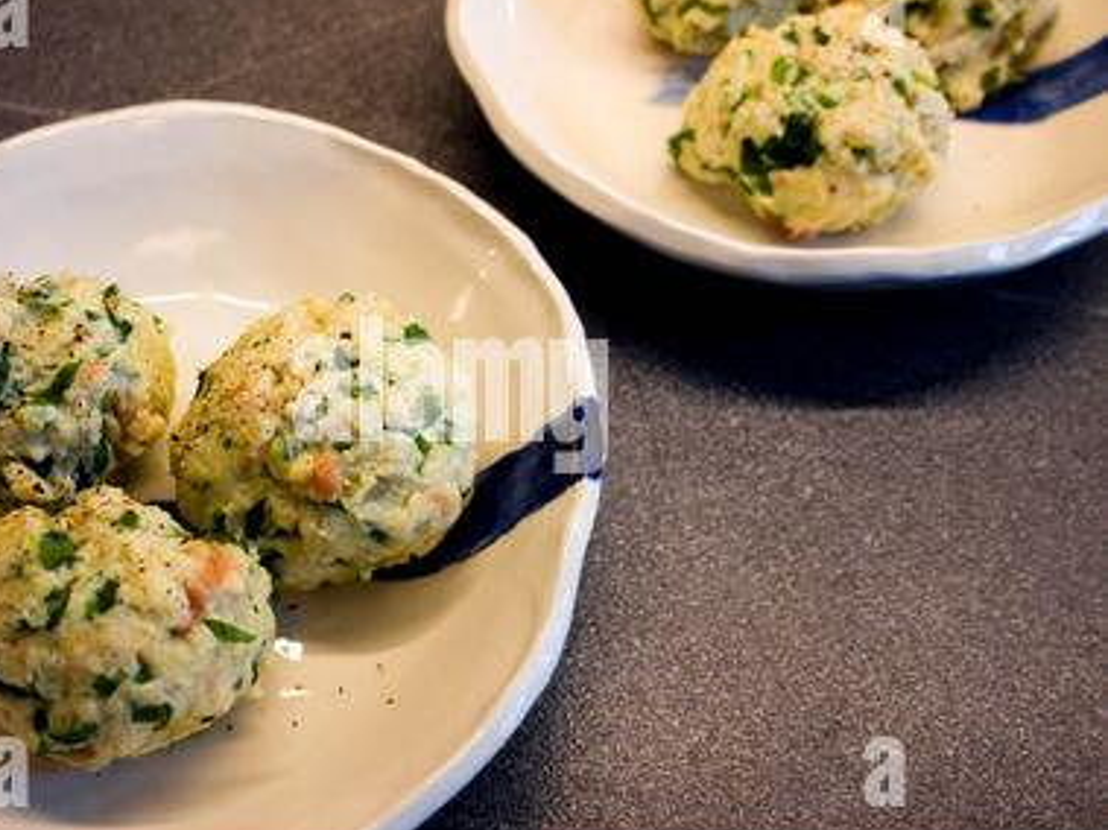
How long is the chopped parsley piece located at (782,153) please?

About 1.9 cm, I think.

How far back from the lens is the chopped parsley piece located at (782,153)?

It's roughly 49.1 cm from the lens.

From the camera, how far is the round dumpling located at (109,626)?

Looks like 38.8 cm.

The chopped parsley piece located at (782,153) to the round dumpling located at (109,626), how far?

19.2 cm or so.

